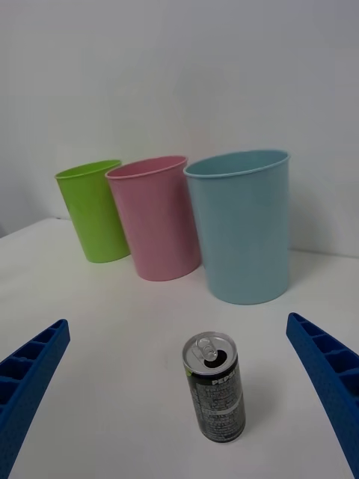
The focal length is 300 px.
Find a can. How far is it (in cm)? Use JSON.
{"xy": [214, 385], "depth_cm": 26.2}
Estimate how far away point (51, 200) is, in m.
1.080
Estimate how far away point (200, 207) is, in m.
0.444
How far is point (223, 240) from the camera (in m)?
0.445
